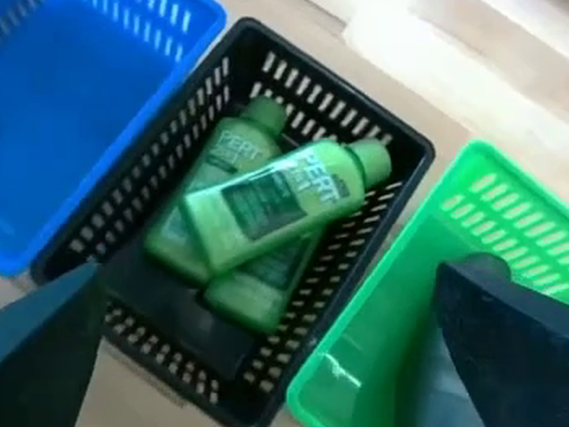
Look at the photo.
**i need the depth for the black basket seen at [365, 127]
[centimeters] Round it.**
26 centimeters, roughly.

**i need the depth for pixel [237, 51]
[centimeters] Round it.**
25 centimeters, roughly.

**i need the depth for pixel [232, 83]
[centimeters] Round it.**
27 centimeters, roughly.

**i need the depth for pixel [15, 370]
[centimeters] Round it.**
7 centimeters, roughly.

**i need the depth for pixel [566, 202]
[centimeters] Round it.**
33 centimeters, roughly.

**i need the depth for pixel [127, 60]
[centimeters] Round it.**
28 centimeters, roughly.

